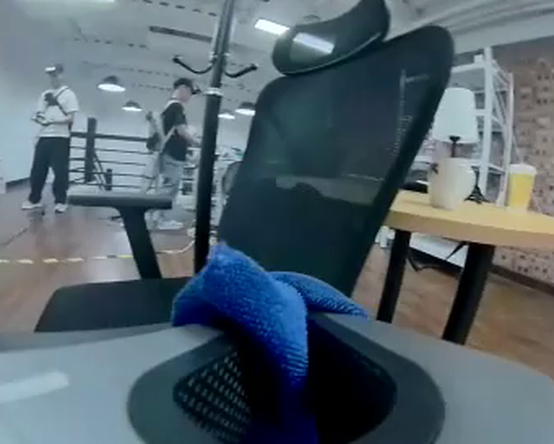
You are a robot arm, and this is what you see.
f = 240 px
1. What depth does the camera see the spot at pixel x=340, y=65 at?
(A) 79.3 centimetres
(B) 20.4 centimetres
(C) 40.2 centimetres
C
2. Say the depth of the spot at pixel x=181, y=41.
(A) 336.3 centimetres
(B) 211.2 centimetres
A
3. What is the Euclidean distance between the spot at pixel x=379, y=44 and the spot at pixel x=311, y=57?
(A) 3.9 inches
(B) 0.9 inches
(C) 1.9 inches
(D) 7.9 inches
D
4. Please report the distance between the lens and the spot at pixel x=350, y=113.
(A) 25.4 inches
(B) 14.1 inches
B
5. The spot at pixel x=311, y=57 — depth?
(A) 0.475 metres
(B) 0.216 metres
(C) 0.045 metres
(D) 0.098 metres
A
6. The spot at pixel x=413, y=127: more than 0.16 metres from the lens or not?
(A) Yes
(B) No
A
